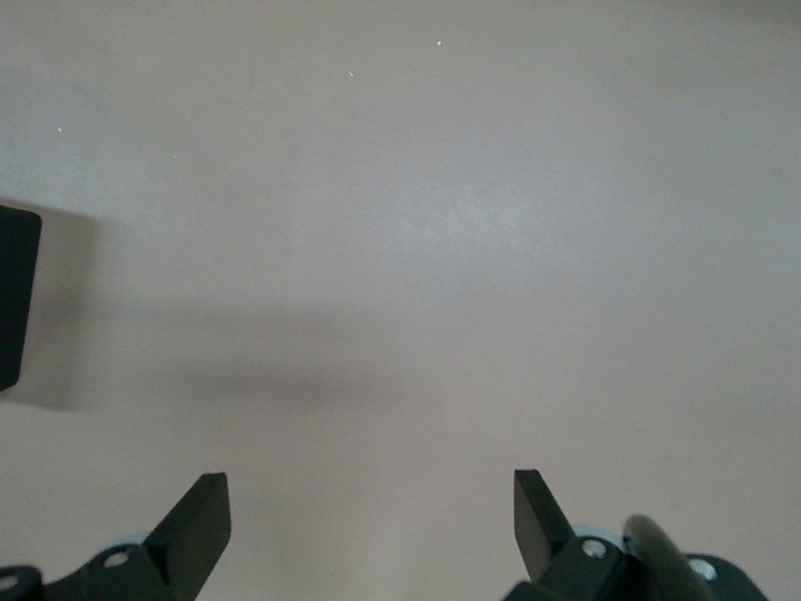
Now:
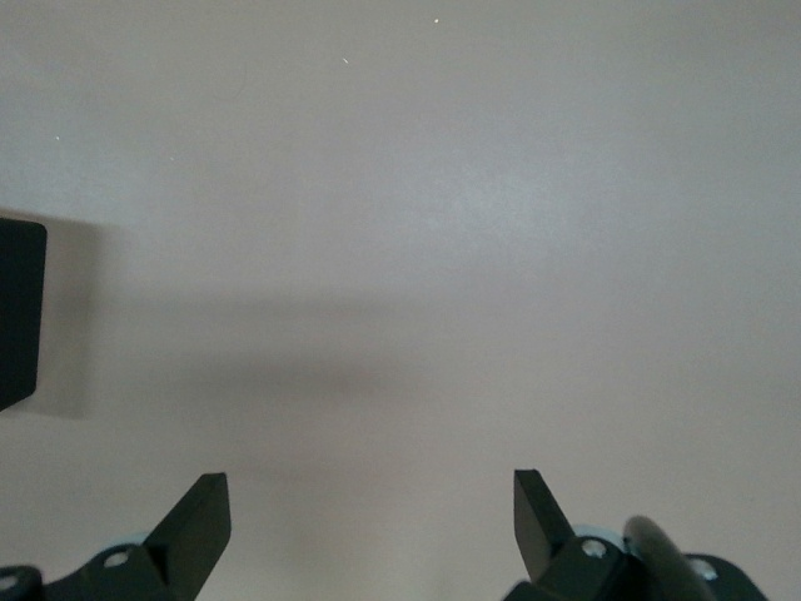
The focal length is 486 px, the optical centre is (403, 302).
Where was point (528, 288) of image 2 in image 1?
[515, 299]
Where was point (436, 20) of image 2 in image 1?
[438, 42]
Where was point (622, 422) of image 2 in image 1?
[598, 430]
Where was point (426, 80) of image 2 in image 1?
[427, 97]
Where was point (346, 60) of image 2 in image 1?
[351, 73]
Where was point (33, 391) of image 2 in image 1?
[15, 384]
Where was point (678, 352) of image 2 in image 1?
[652, 365]
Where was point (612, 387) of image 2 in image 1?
[590, 396]
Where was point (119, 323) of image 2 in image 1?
[111, 317]
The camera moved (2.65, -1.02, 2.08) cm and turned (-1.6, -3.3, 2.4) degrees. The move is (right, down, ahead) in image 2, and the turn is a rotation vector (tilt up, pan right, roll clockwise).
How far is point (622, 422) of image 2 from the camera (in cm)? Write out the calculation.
Same point in image 1: (598, 430)
Lens distortion: small
Without the rotation = (598, 430) rotated by (1.6, 3.3, -2.4) degrees = (635, 410)
Shift in x = 635 - 622 = 13 px
Pixels from centre = 635 - 403 = 232 px
Depth = (focal length * move right - pixels from centre * move ahead) / shift = (486 * 2.65 - 232 * 2.08) / 13 = (1287.9 - 482.56) / 13 = 805.34 / 13 = 61.9 cm
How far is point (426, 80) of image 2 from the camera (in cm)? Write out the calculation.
Same point in image 1: (427, 97)
Lens distortion: small
Without the rotation = (427, 97) rotated by (1.6, 3.3, -2.4) degrees = (447, 79)
Shift in x = 447 - 426 = 21 px
Pixels from centre = 447 - 403 = 44 px
Depth = (focal length * move right - pixels from centre * move ahead) / shift = (486 * 2.65 - 44 * 2.08) / 21 = (1287.9 - 91.52) / 21 = 1196.38 / 21 = 57.0 cm
